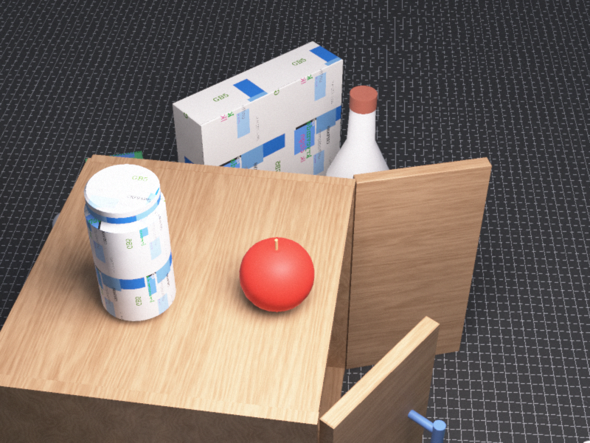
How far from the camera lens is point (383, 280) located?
102.5 centimetres

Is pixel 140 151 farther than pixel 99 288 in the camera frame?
Yes

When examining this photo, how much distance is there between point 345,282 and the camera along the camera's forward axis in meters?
1.009

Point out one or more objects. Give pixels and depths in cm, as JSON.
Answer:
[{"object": "jar", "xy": [130, 241], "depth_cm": 72.1}]

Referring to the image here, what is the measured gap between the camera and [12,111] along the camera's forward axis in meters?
1.511

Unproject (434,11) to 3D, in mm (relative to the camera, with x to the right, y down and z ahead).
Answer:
(260, -391, 1749)

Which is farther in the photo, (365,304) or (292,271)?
(365,304)

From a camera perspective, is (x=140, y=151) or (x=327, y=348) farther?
(x=140, y=151)

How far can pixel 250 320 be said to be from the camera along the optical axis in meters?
0.789

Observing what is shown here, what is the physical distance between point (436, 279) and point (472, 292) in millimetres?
187

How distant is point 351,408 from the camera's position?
721 millimetres

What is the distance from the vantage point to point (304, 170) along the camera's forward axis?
1.167 m

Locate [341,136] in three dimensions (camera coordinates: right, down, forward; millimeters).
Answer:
(72, -131, 1460)

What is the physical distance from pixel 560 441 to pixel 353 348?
25.1 cm

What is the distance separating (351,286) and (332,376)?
0.135 m

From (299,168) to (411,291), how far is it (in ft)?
0.721

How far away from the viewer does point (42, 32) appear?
1693mm

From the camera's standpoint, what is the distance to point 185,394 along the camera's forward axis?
73.1 centimetres
